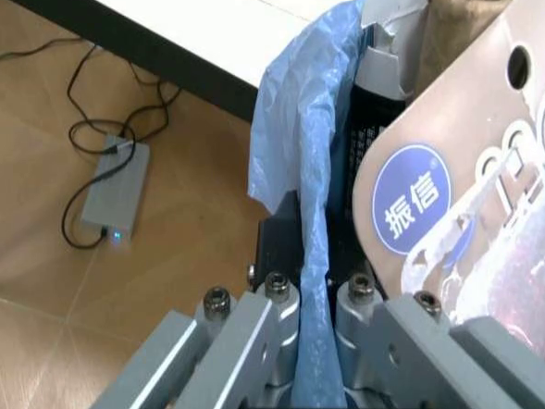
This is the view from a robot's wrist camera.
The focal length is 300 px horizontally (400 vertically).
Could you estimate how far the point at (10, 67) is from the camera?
1.018 metres
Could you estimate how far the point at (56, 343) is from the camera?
0.768 metres
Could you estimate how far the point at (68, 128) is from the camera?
1.003 metres
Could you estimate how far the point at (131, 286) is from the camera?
0.884 metres
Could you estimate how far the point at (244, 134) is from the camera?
1.261 metres
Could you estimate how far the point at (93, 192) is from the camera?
0.915 metres
